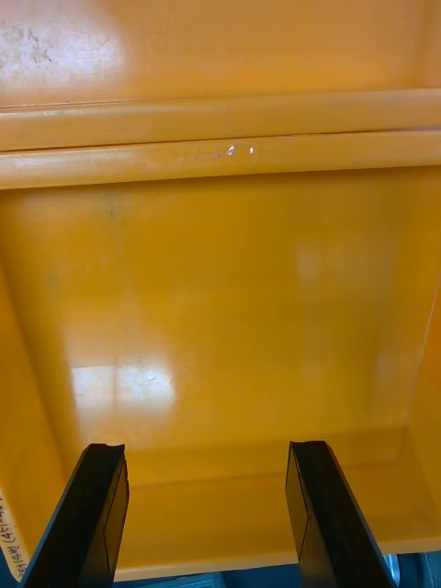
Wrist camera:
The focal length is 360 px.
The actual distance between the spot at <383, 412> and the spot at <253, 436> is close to eleven centimetres.
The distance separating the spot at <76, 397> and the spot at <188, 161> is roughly twenty-one centimetres.
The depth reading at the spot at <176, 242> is twenty-three centimetres.
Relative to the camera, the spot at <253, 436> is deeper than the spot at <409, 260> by six centimetres.
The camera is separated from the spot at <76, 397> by twenty-eight centimetres.
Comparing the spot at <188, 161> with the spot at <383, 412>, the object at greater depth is the spot at <383, 412>.
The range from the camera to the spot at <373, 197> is twenty-three centimetres.
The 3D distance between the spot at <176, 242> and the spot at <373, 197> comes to thirteen centimetres.
